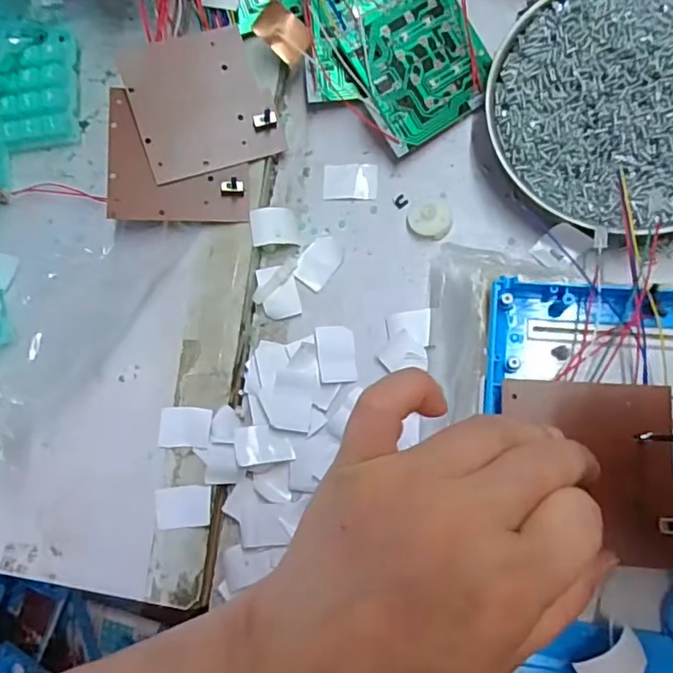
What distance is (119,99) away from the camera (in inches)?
11.99

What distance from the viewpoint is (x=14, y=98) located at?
0.33 m

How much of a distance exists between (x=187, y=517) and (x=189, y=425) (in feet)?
0.15

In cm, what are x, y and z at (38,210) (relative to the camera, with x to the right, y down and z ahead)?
(-17.5, -7.5, 33.3)

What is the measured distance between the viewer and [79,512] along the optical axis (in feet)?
0.98

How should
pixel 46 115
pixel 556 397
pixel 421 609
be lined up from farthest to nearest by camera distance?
pixel 46 115, pixel 556 397, pixel 421 609

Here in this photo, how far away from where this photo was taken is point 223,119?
30.7 centimetres

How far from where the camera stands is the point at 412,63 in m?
0.30

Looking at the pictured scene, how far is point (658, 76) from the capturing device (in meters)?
0.27

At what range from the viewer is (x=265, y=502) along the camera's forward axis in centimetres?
28.8

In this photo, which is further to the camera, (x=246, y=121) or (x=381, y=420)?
(x=246, y=121)

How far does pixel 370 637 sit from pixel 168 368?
18.3 cm

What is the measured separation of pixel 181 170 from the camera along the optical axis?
30.4 cm

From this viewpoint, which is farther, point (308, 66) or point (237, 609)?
point (308, 66)

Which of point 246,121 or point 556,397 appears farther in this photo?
point 246,121

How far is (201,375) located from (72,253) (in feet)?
0.36

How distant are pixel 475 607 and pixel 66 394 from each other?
24.4 cm

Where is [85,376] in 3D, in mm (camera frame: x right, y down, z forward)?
(-138, 22, 310)

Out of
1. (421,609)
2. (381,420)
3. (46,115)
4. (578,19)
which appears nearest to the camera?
(421,609)

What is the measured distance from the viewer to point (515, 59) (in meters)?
0.29

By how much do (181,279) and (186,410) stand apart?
2.85 inches

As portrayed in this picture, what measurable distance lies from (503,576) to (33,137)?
33.3cm

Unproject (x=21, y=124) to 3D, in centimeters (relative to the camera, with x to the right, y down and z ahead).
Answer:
(-18.2, -12.2, 32.7)
